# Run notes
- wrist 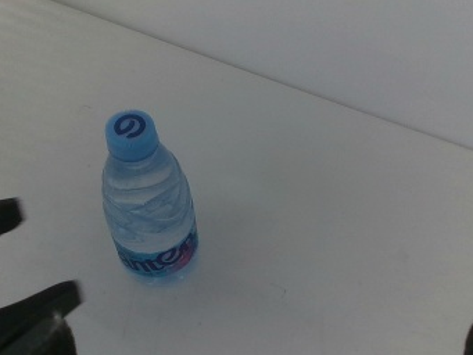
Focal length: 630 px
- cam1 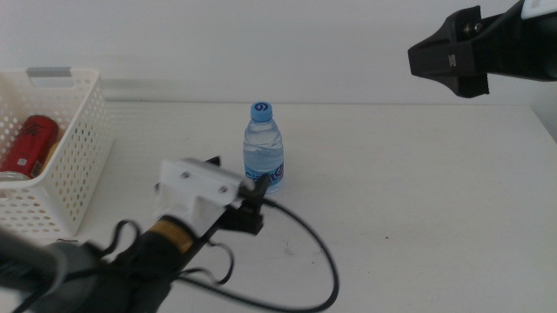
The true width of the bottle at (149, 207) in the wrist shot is 6.1 cm.
